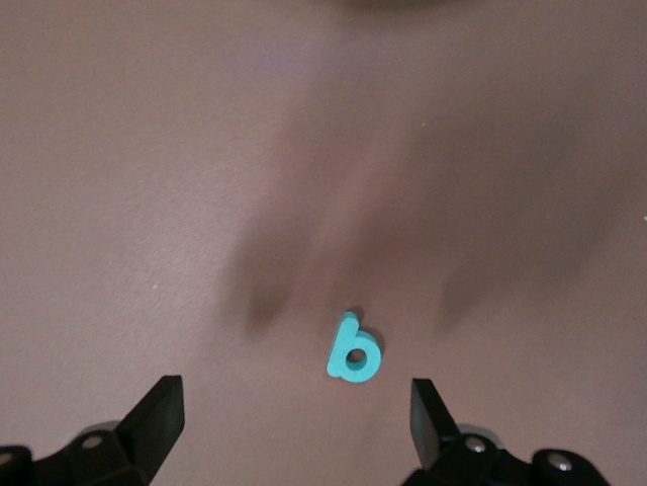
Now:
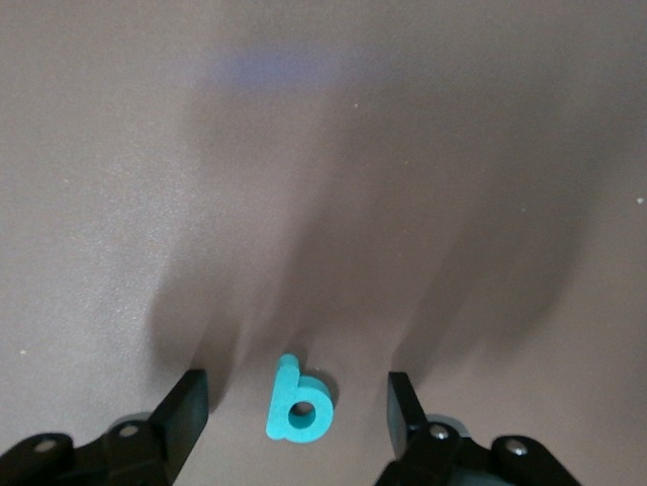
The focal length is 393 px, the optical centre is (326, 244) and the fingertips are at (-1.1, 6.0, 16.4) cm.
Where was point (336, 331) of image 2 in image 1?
[388, 297]
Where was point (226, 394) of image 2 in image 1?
[298, 339]
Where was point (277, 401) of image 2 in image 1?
[338, 347]
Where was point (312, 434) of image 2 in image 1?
[363, 376]
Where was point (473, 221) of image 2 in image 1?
[504, 222]
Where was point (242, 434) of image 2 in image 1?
[306, 370]
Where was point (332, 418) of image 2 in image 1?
[379, 364]
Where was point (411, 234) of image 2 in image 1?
[453, 228]
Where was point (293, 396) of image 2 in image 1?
[351, 344]
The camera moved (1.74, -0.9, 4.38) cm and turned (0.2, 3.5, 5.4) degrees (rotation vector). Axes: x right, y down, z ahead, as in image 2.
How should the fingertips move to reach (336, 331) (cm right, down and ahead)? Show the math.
Match in image 1: (388, 297)
Lens distortion: small
With the camera's turn undone = (388, 297) rotated by (-0.2, -3.5, -5.4) degrees = (368, 293)
Parallax in y = 293 - 331 = -38 px
Pixels from centre = 293 - 244 = 49 px
Depth = (focal length * move down - pixels from centre * move ahead) / parallax = (393 * (-0.9) - 49 * 4.38) / (-38) = (-353.7 - 214.62) / (-38) = -568.32 / (-38) = 15.0 cm
Right of the camera = (x - centre x) * depth / focal length = (336 - 326) * 15.0 / 393 = 0.4 cm
Down from the camera = (y - centre y) * depth / focal length = (331 - 244) * 15.0 / 393 = 3.3 cm
Offset = (right, down, depth) - fingertips = (0.4, 3.3, 15.0) - (-1.1, 6.0, 16.4) = (1.5, -2.7, -1.4) cm
Between the fingers? no
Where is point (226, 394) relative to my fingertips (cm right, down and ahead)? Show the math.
Match in image 1: (298, 339)
Lens distortion: small
With the camera's turn undone = (298, 339) rotated by (-0.2, -3.5, -5.4) degrees = (283, 344)
Parallax in x = 283 - 226 = 57 px
Pixels from centre = 283 - 326 = -43 px
Depth = (focal length * move right - pixels from centre * move ahead) / parallax = (393 * 1.74 - (-43) * 4.38) / 57 = (683.82 - (-188.34)) / 57 = 872.16 / 57 = 15.3 cm
Right of the camera = (x - centre x) * depth / focal length = (226 - 326) * 15.3 / 393 = -3.9 cm
Down from the camera = (y - centre y) * depth / focal length = (394 - 244) * 15.3 / 393 = 5.8 cm
Offset = (right, down, depth) - fingertips = (-3.9, 5.8, 15.3) - (-1.1, 6.0, 16.4) = (-2.8, -0.2, -1.1) cm
Between the fingers? maybe
